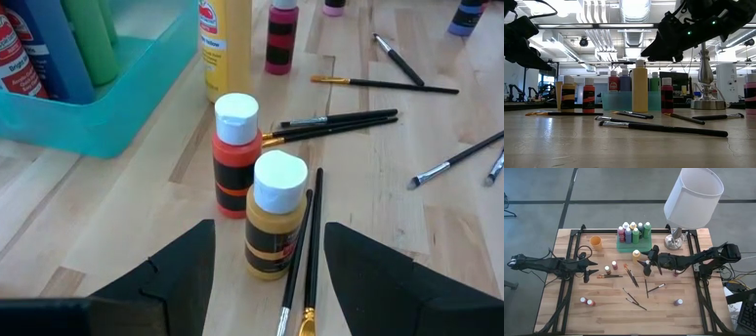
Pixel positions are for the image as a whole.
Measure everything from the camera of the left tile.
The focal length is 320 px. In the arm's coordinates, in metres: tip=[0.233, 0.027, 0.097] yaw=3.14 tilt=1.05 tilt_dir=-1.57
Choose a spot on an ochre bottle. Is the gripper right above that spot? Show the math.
Ochre bottle: at (276, 217)
Where the gripper would land: (259, 331)
Error right in the picture ≈ 0.009 m
Error up in the picture ≈ 0.040 m
Picture right, in the arm's axes = (cos(yaw), sin(yaw)) = (cos(3.14), sin(3.14)) = (-1.000, 0.002)
Picture up, in the arm's axes = (-sin(yaw), cos(yaw)) = (-0.002, -1.000)
Move = error right · picture right + error up · picture up = 0.009 · (-1.000, 0.002) + 0.040 · (-0.002, -1.000) = (-0.009, -0.040) m
Target = tip + move = (0.233, 0.027) + (-0.009, -0.040) = (0.224, -0.013) m
Length of the move = √((-0.009)² + (-0.040)²) = 0.041 m
Lined up (within 0.02 m)? 0.041 ≥ 0.02, so no
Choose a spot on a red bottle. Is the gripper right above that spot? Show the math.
Red bottle: at (235, 154)
Where the gripper would land: (259, 331)
Error right in the picture ≈ -0.014 m
Error up in the picture ≈ 0.090 m
Picture right, in the arm's axes = (cos(yaw), sin(yaw)) = (cos(3.14), sin(3.14)) = (-1.000, 0.002)
Picture up, in the arm's axes = (-sin(yaw), cos(yaw)) = (-0.002, -1.000)
Move = error right · picture right + error up · picture up = -0.014 · (-1.000, 0.002) + 0.090 · (-0.002, -1.000) = (0.014, -0.090) m
Target = tip + move = (0.233, 0.027) + (0.014, -0.090) = (0.247, -0.063) m
Length of the move = √(0.014² + (-0.090)²) = 0.091 m
Lined up (within 0.02 m)? 0.091 ≥ 0.02, so no
